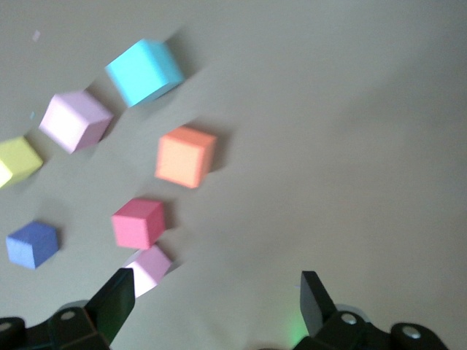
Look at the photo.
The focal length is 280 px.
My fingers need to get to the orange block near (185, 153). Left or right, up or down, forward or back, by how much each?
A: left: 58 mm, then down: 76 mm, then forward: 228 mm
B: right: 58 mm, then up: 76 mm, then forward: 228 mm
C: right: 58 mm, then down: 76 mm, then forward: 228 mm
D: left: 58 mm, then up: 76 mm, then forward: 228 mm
D: left: 58 mm, then up: 76 mm, then forward: 228 mm
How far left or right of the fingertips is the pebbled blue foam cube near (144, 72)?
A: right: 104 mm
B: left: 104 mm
B: left: 104 mm
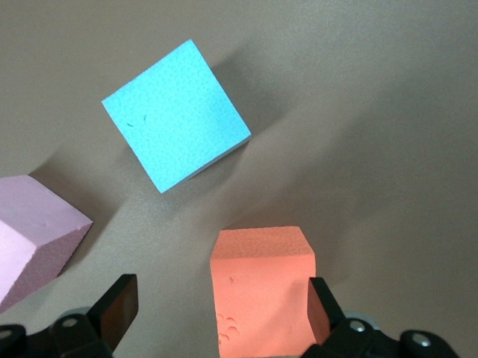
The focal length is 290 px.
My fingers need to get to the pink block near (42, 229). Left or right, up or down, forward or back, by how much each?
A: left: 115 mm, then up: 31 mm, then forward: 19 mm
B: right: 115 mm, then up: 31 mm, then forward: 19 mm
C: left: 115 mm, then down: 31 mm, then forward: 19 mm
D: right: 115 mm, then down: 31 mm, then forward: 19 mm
A: left: 115 mm, then up: 31 mm, then forward: 19 mm
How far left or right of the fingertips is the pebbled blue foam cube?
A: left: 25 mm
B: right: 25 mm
A: left: 25 mm
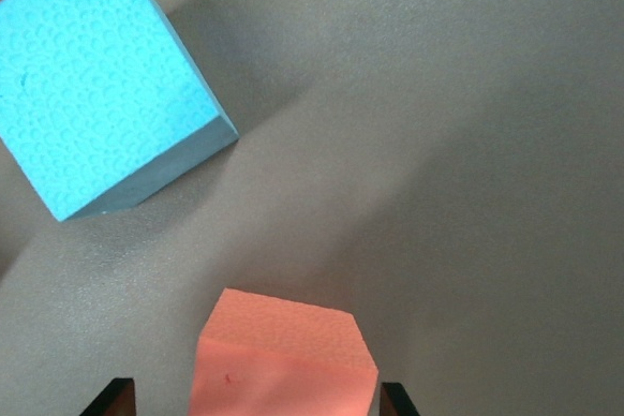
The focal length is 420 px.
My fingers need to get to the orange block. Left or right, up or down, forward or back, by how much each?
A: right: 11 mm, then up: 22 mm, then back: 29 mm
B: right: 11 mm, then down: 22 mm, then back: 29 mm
A: right: 11 mm, then up: 22 mm, then back: 29 mm
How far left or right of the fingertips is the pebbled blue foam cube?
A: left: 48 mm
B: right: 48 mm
A: left: 48 mm
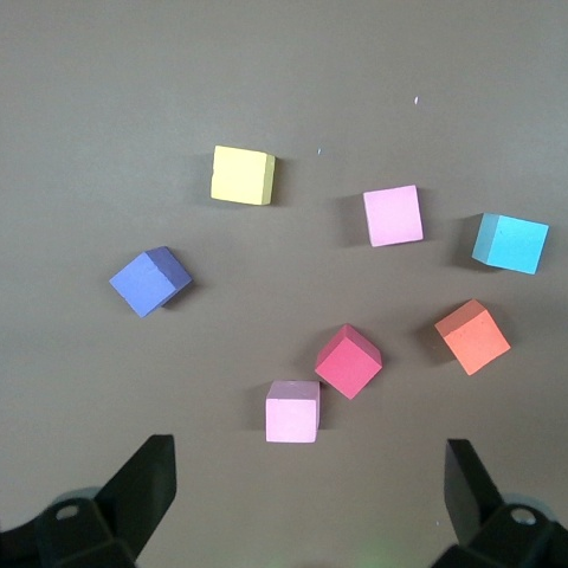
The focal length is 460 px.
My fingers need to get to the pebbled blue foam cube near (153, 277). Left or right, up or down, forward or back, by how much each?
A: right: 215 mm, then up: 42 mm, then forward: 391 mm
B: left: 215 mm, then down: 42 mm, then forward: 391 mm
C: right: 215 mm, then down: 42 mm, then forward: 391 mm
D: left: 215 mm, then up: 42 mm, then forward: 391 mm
D: left: 215 mm, then up: 42 mm, then forward: 391 mm
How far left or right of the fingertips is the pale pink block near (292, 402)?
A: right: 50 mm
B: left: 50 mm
B: left: 50 mm
